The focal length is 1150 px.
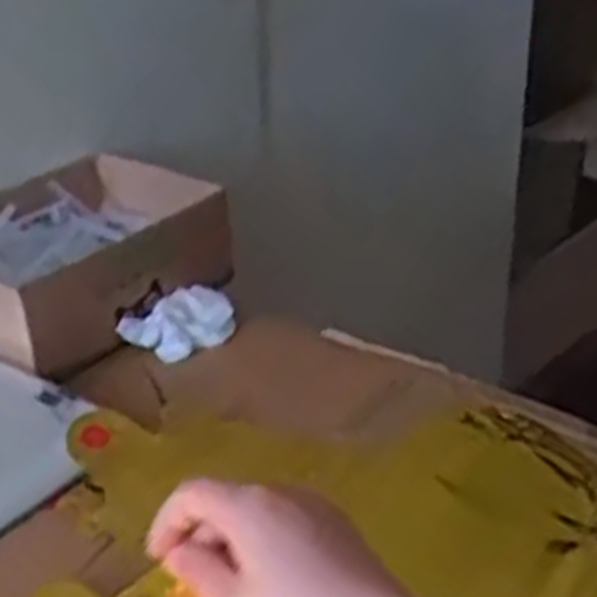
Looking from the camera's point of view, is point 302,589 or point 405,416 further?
point 405,416

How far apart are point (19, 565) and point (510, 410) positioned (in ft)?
0.962

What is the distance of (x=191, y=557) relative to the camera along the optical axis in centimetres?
47.4

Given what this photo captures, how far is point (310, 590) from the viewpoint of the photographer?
1.377 ft

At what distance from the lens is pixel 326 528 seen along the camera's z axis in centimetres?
44.6

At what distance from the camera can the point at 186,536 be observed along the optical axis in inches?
18.71

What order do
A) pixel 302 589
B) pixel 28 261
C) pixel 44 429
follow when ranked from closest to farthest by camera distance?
pixel 302 589
pixel 44 429
pixel 28 261

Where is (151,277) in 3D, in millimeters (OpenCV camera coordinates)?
(-97, -14, 765)

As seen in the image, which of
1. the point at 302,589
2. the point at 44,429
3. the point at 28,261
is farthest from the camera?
the point at 28,261

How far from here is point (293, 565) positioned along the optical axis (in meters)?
0.427

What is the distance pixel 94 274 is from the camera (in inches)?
28.67

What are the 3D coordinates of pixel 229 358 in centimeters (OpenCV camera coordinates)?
(-4.4, 3.8, 73.1)

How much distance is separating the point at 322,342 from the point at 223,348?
0.063 meters

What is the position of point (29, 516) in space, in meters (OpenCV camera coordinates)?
(-0.134, 0.109, 0.574)

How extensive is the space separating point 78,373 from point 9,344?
5.0cm

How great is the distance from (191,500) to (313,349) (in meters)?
0.268

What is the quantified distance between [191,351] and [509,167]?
2.957ft

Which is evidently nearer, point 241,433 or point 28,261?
point 241,433

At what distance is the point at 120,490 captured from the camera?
0.603 meters

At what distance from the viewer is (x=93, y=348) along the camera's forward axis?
0.723 m

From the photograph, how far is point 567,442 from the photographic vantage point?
2.137 feet

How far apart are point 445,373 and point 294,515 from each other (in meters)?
0.267
